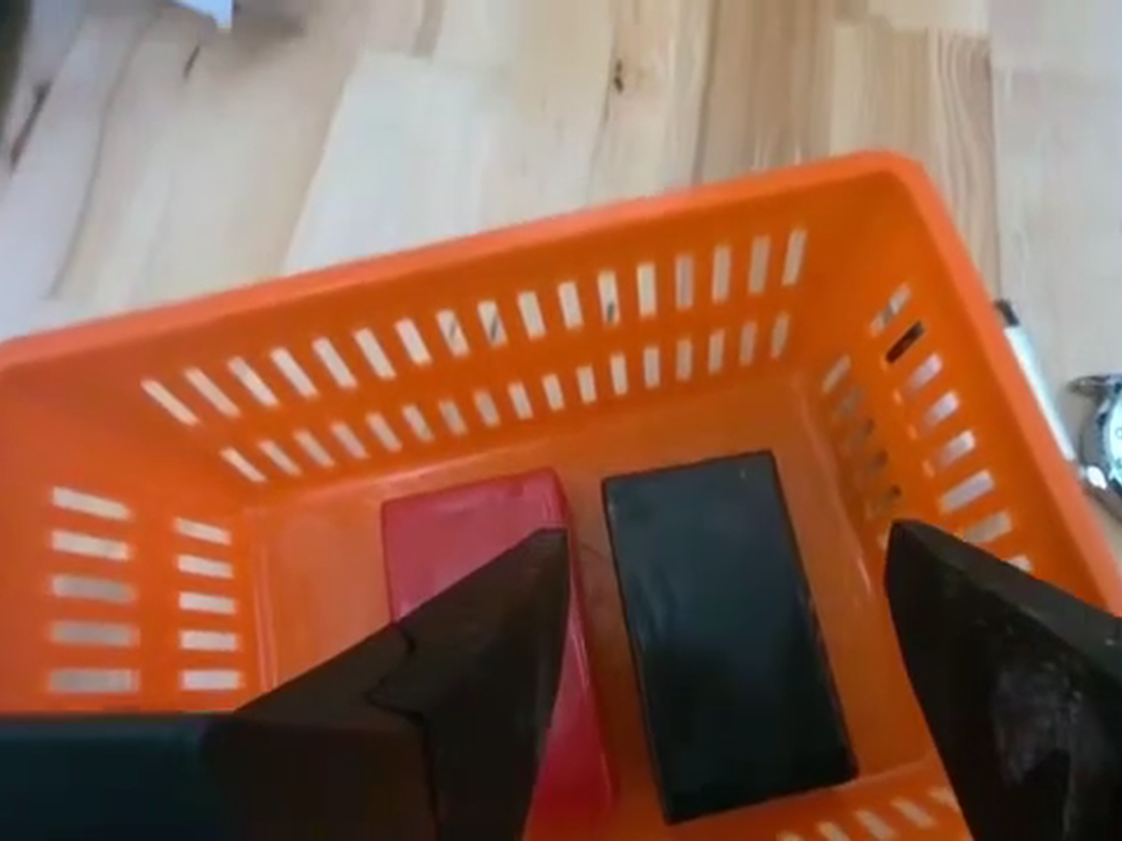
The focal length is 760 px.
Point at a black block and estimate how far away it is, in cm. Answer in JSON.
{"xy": [723, 631], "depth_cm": 13.5}
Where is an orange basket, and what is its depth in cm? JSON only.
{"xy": [197, 372], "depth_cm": 12.4}
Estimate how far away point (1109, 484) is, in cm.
16.2
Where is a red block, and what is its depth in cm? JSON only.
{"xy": [468, 529], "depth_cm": 14.3}
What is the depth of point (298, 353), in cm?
12.6
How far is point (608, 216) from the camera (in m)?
0.121
